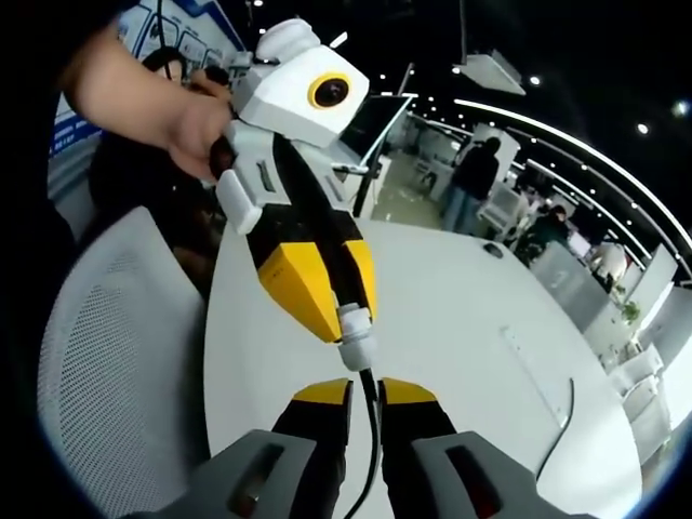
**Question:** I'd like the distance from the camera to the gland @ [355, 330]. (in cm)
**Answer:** Around 10.4 cm.

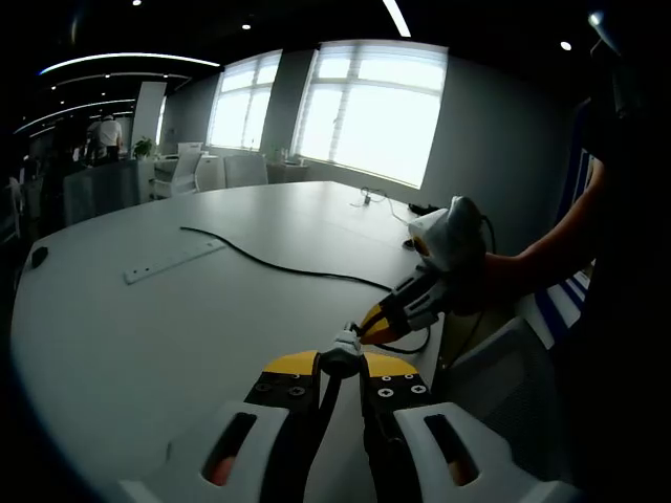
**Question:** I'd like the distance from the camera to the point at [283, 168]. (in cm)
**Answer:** Around 244.2 cm.

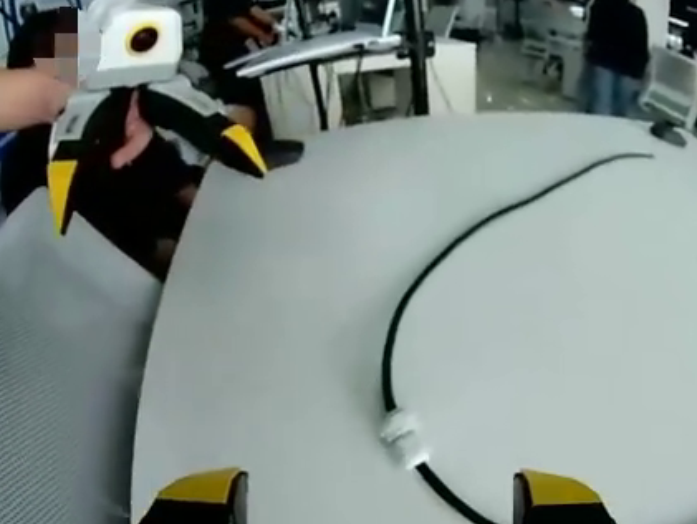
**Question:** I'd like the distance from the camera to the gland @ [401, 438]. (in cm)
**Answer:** Around 17.4 cm.

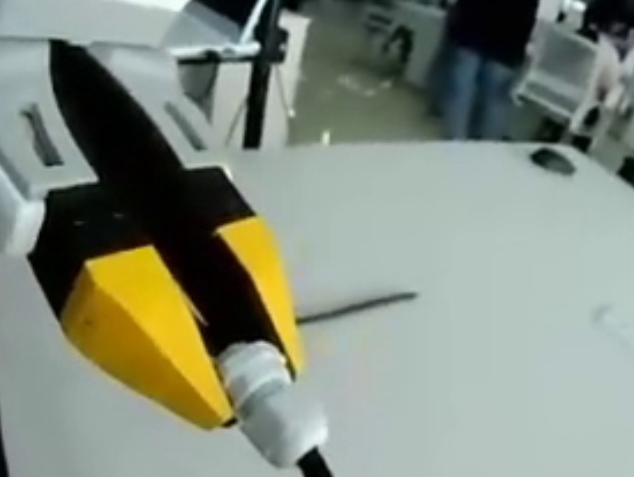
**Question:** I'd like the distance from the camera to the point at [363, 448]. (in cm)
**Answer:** Around 30.8 cm.

